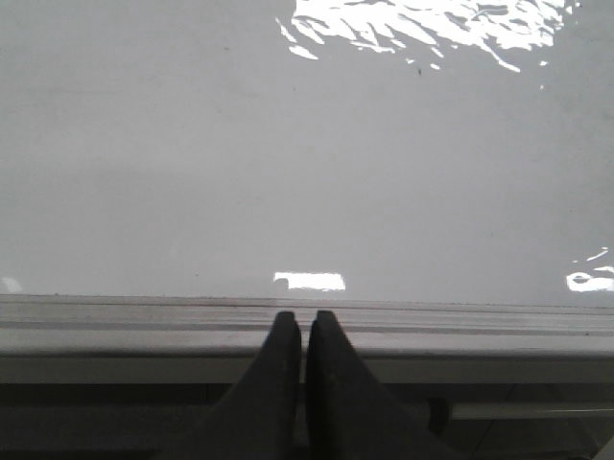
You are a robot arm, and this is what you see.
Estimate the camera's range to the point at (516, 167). The point at (516, 167) is at a depth of 19.8 cm.
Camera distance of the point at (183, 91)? The distance from the camera to the point at (183, 91) is 18.2 cm.
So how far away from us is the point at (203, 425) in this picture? The point at (203, 425) has a depth from the camera of 6.8 cm.
